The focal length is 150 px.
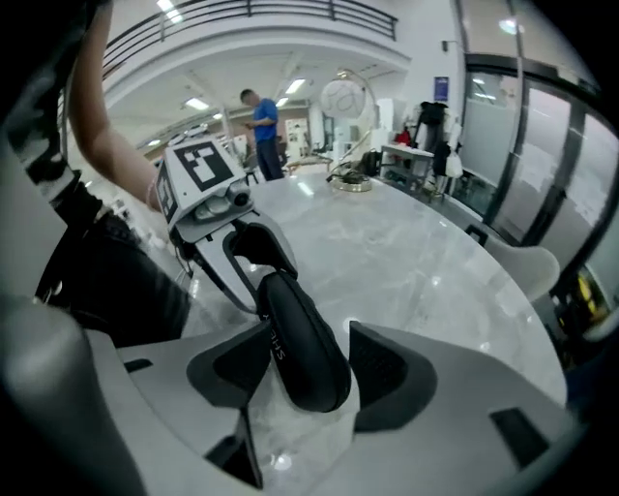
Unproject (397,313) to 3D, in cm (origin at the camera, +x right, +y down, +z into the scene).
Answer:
(12.8, 8.7, 18.0)

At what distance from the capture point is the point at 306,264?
0.258 m

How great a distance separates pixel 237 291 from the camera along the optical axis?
12.5cm

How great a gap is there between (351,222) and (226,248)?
289mm

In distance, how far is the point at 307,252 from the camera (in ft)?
0.919

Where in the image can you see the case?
[300, 344]

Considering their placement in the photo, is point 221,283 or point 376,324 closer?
point 221,283

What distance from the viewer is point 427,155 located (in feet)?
4.462

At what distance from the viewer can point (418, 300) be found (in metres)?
0.188

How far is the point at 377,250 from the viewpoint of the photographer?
270 millimetres

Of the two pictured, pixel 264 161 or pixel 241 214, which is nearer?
pixel 241 214

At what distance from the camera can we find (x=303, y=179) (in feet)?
2.006

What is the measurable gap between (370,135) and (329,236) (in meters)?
3.587

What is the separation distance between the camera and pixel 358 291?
21.3 centimetres

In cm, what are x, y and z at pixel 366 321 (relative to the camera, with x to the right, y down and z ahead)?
(7.8, 9.3, 17.9)

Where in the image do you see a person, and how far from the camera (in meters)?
(260, 120), 1.343 meters

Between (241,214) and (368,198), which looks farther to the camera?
(368,198)

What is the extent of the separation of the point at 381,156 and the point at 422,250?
2.316 meters

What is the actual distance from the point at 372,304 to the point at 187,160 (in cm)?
27.8
